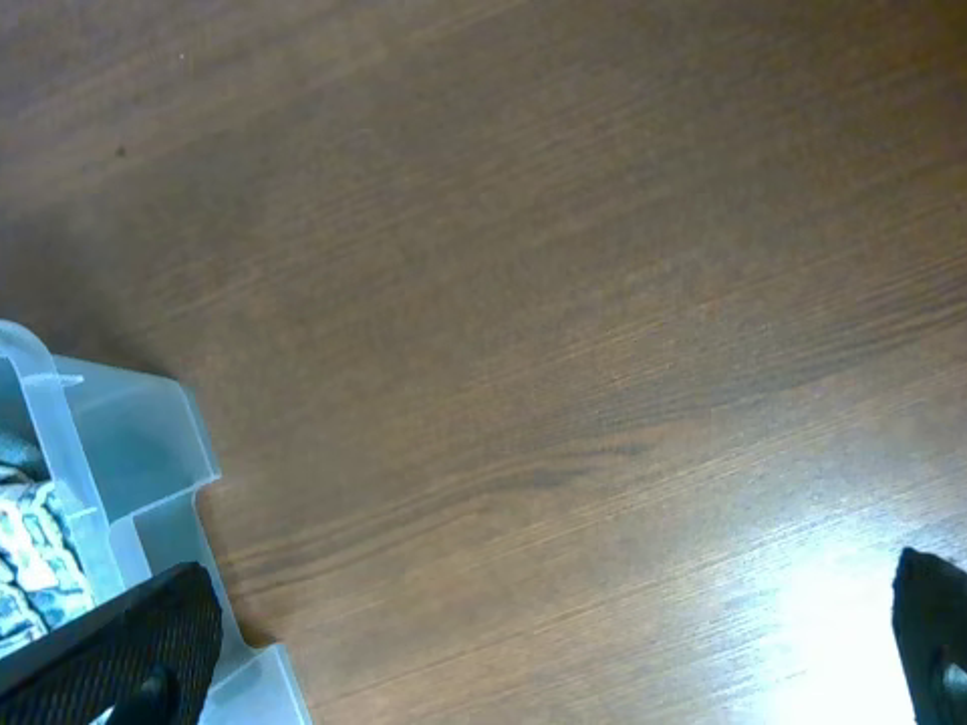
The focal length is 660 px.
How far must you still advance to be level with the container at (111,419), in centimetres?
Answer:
18.1
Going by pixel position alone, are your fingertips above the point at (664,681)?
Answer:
yes
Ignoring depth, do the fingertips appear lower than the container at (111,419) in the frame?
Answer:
yes
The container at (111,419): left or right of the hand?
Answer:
left
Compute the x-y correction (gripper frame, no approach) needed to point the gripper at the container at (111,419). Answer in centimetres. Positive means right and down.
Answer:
(-18.9, 7.5)
